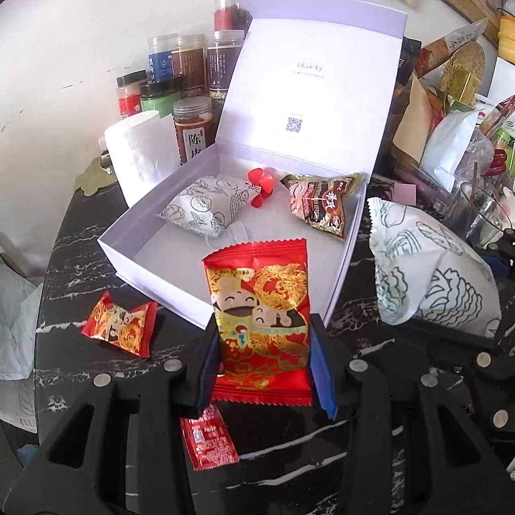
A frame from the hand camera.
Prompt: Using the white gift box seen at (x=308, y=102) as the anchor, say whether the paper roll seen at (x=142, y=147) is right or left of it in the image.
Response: Left.

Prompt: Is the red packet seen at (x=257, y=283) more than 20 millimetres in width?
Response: Yes.

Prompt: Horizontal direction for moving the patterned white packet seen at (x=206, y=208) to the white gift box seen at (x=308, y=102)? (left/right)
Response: Right.

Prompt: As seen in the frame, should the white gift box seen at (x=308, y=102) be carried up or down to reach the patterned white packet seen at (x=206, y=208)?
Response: Down.

